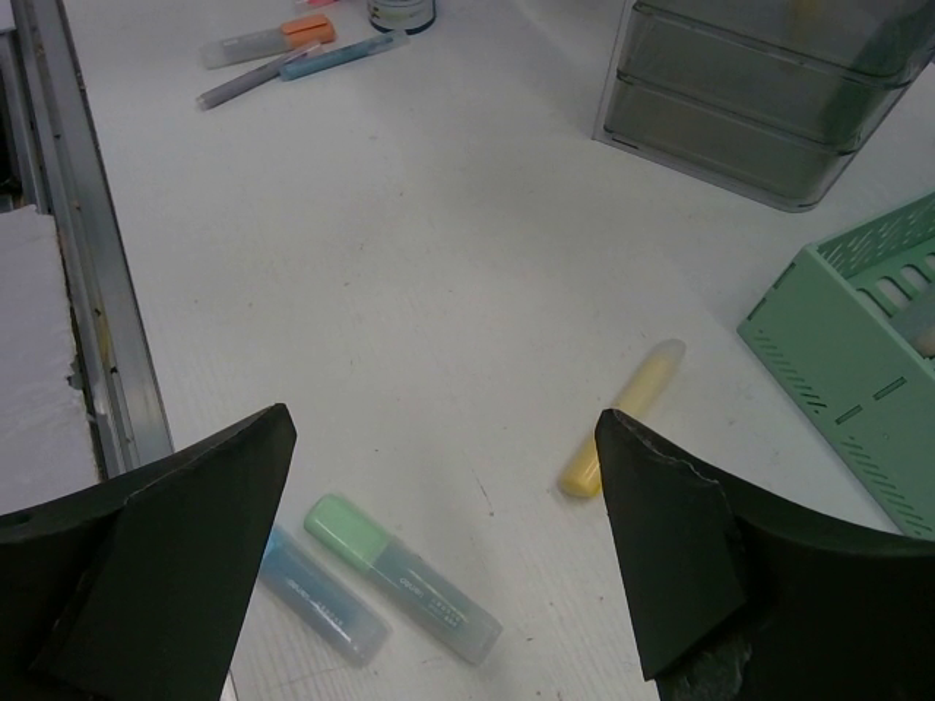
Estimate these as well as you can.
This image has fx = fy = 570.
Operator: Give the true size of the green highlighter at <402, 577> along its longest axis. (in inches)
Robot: ~4.7 in.
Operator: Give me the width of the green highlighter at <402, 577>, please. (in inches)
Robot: ~1.0 in.
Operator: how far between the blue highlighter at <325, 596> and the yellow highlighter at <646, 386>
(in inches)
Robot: ~8.7 in.
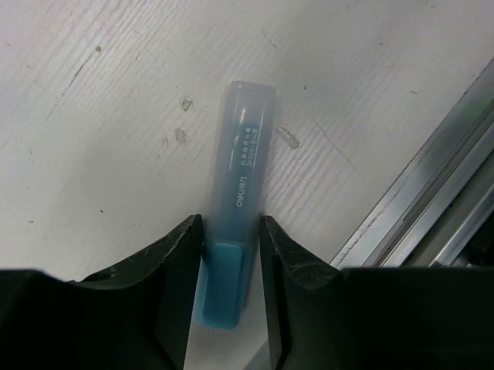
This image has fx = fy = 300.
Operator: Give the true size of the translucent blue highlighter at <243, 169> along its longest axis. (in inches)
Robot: ~4.7 in.
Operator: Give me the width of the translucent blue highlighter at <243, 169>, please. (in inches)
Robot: ~1.0 in.
